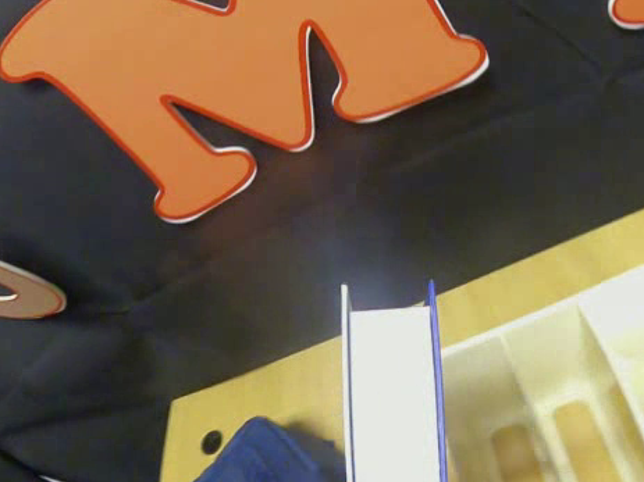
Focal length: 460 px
3D distance between point 317,131 and point 423,479 ... 36.2 centimeters.
3D distance between point 308,234 and point 456,24 ... 30.0 centimeters.
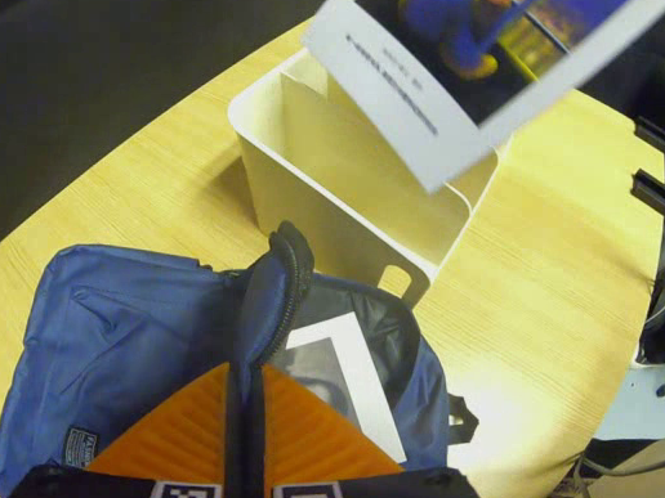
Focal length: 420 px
3D distance between point 246,98 and point 271,276 ... 26.4 centimeters.
3D distance between point 89,349 and point 77,59 ... 34.9 centimeters.
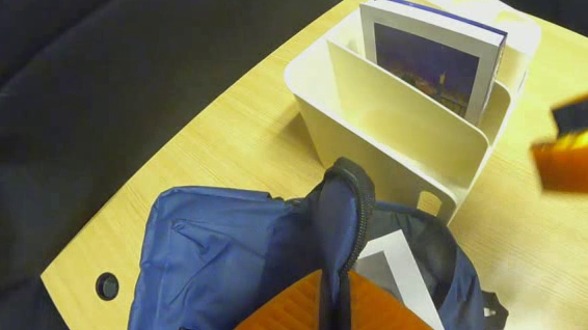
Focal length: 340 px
3D distance between point 278,102 and point 553,52 ... 57.9 centimeters.
3D distance between point 43,184 and point 115,324 ... 26.9 centimeters.
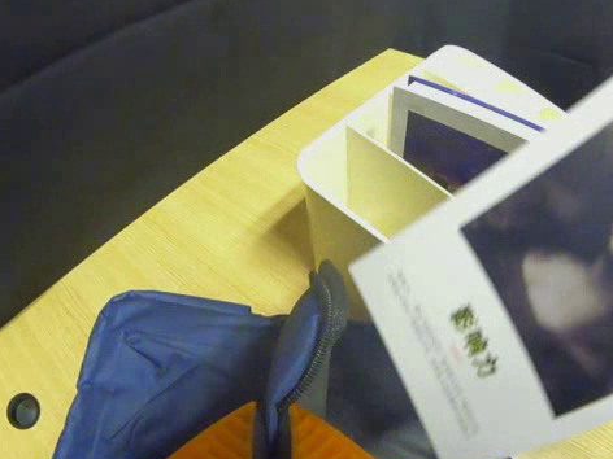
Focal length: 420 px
3D distance between point 98,9 and point 78,126 ... 14.0 centimeters.
3D distance between point 38,9 and point 4,396 ... 51.1 centimeters.
